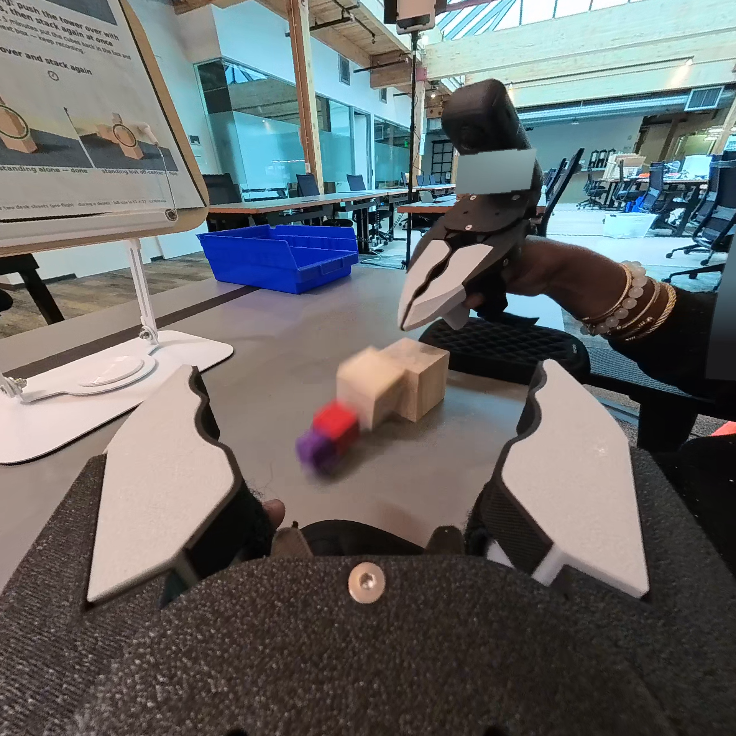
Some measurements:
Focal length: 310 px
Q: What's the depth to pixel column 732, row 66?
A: 4.80 m.
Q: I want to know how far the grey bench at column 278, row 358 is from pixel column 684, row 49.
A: 8.07 m.
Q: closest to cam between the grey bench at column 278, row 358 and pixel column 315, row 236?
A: The grey bench at column 278, row 358.
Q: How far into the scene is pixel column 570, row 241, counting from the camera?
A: 4.38 m.
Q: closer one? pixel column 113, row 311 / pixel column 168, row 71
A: Pixel column 113, row 311.
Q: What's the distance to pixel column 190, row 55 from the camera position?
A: 4.32 m.
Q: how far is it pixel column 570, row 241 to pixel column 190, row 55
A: 5.95 m.
